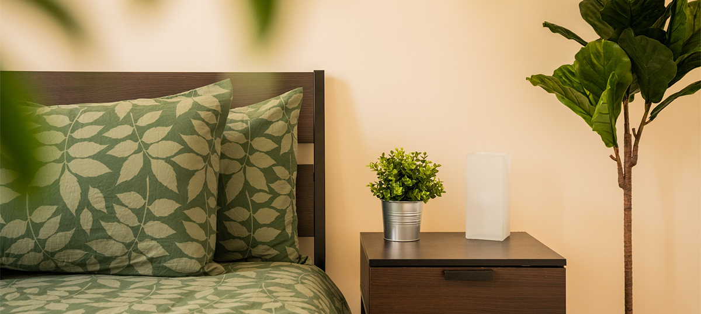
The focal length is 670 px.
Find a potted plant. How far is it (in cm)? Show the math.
Location: (404, 191)
Endpoints: (400, 241), (407, 152)
Span in the image = √((407 - 400)² + (241 - 152)²) = 89 px
Real span ≈ 21.9 cm
Distance = focal length · real span / span in the image = 670 · 21.9 / 89 = 164.9 cm
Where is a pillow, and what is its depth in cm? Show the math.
Location: (259, 182)
Endpoints: (251, 261), (267, 99)
Span in the image = √((267 - 251)² + (261 - 99)²) = 163 px
Real span ≈ 40.0 cm
Distance = focal length · real span / span in the image = 670 · 40.0 / 163 = 164.4 cm
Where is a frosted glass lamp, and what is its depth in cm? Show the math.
Location: (488, 196)
Endpoints: (486, 239), (488, 152)
Span in the image = √((488 - 486)² + (239 - 152)²) = 87 px
Real span ≈ 21.5 cm
Distance = focal length · real span / span in the image = 670 · 21.5 / 87 = 165.6 cm
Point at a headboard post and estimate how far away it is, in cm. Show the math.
Location: (319, 173)
Endpoints: (318, 70), (321, 269)
Span in the image = √((321 - 318)² + (269 - 70)²) = 199 px
Real span ≈ 54.9 cm
Distance = focal length · real span / span in the image = 670 · 54.9 / 199 = 184.8 cm
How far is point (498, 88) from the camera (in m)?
1.882
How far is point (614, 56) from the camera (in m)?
1.519
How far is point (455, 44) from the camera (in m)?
1.878
